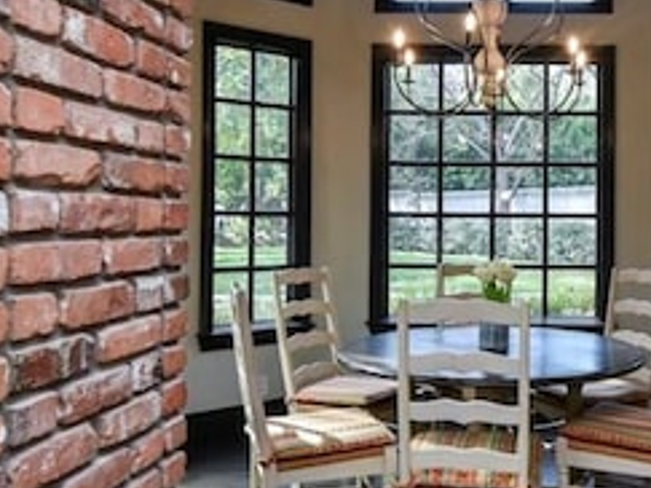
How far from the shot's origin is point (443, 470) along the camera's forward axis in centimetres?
281

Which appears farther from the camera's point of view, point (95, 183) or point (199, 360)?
point (199, 360)

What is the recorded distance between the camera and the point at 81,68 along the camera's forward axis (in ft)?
4.62

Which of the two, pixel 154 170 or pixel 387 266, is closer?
pixel 154 170

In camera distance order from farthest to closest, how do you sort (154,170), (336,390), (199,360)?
(199,360), (336,390), (154,170)

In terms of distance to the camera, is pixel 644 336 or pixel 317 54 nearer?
pixel 644 336

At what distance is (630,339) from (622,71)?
188cm

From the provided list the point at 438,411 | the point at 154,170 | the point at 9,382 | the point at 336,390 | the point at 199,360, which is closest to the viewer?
the point at 9,382

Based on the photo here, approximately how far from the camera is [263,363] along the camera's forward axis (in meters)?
5.36

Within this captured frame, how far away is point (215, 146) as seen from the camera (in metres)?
5.11

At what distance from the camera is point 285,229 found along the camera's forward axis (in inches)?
214

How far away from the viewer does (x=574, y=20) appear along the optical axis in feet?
16.7

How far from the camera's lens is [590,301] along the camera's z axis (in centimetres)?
520

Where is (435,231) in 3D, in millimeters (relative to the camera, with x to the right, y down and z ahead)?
(735, -81, 5473)

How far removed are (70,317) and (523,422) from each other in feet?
5.53

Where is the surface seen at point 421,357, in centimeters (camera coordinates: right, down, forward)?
(33, 37, 278)

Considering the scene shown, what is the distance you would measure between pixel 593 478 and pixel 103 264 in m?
2.88

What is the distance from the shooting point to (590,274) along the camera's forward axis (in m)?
5.20

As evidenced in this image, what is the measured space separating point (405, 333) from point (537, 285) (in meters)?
2.82

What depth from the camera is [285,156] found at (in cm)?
541

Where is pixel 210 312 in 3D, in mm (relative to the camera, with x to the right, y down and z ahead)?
(-611, 379, 5115)

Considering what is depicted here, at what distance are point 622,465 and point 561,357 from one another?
468 millimetres

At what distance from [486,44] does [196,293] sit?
237 cm
